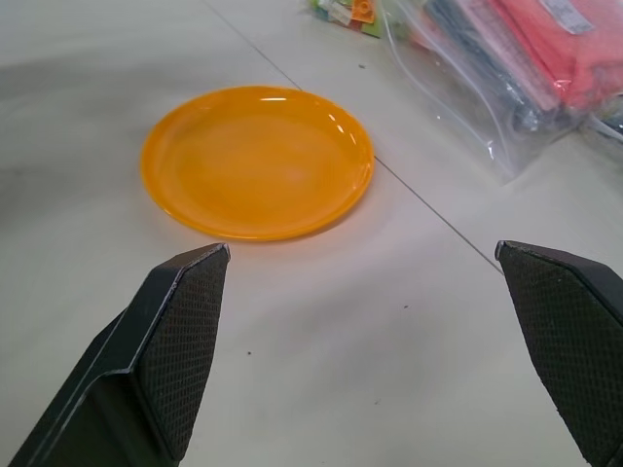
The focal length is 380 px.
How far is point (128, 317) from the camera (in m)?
0.065
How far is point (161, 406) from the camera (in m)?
0.063
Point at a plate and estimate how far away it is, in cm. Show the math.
Pixel: (302, 160)
Edge pixels: (141, 163), (373, 163)
Span in the image = 373 - 141 = 232 px
Actual span ≈ 19.9 cm
Depth = focal length × actual span / span in the image = 380 × 19.9 / 232 = 32.6 cm
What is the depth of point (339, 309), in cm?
25.6
